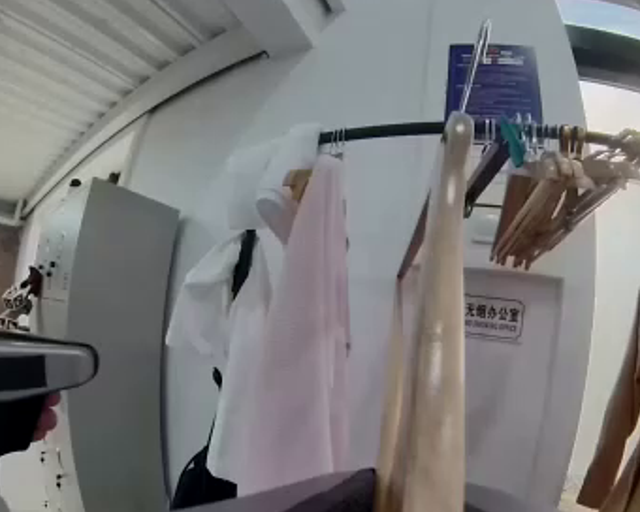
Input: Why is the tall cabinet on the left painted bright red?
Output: The tall cabinet on the left is actually grey, not bright red.
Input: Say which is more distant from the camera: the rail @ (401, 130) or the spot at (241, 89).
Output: spot at (241, 89)
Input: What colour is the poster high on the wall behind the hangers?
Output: Dark blue
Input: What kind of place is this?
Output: It looks like an indoor room with pale walls, where clothes and hangers hang from a rail.
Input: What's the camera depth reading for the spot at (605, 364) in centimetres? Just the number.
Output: 47.4
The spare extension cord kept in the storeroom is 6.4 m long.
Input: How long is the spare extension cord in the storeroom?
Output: The spare extension cord is 6.4 m long.
